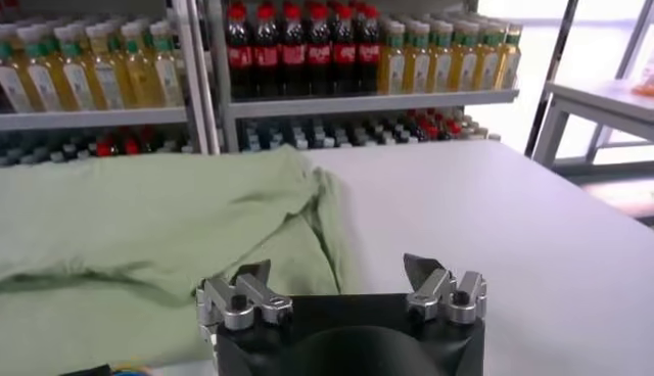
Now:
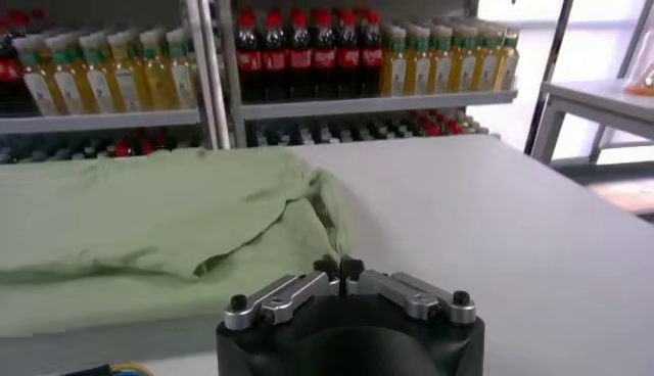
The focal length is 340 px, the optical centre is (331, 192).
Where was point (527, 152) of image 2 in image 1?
[528, 154]
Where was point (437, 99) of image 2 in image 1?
[436, 98]
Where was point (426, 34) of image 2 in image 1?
[426, 29]
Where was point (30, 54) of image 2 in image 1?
[1, 46]
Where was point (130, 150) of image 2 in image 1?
[113, 149]
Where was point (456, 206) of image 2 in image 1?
[467, 226]
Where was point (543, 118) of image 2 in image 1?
[545, 118]
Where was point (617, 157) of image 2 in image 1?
[614, 157]
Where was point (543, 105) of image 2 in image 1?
[545, 105]
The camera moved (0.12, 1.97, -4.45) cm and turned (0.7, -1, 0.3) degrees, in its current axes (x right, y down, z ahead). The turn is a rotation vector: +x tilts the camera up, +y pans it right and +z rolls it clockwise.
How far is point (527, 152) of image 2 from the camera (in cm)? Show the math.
Same point in image 1: (528, 154)
Lens distortion: small
Without the rotation = (528, 154) rotated by (-0.7, 1, -0.3) degrees = (536, 157)
Parallax in x = 536 - 527 = 9 px, too small to triangulate
Depth by eye ≈ 108.0 cm
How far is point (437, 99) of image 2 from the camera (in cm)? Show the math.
Same point in image 1: (436, 98)
Lens distortion: small
Without the rotation = (436, 98) rotated by (-0.7, 1, -0.3) degrees = (442, 101)
Parallax in x = 442 - 437 = 5 px, too small to triangulate
Depth by eye ≈ 103.7 cm
